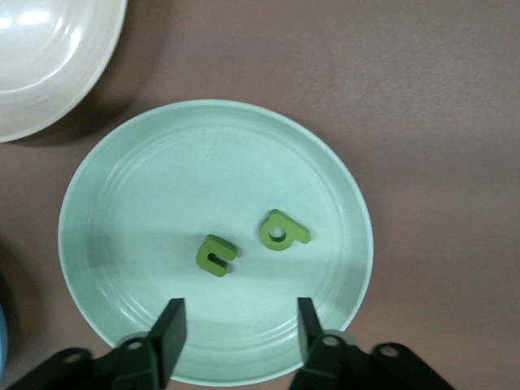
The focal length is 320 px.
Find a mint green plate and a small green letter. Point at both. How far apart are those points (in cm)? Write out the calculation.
Mint green plate: at (190, 171), depth ≈ 20.5 cm
Small green letter: at (291, 231), depth ≈ 20.9 cm
Gap across the image ≈ 7.7 cm
Depth gap = 20.9 - 20.5 = 0.4 cm
Straight-line distance = sqrt(gap across the image^2 + depth gap^2) = sqrt(7.7^2 + 0.4^2) = 7.7 cm
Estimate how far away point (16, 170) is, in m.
0.211
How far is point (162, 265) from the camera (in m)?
0.223
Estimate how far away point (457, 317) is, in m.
0.244
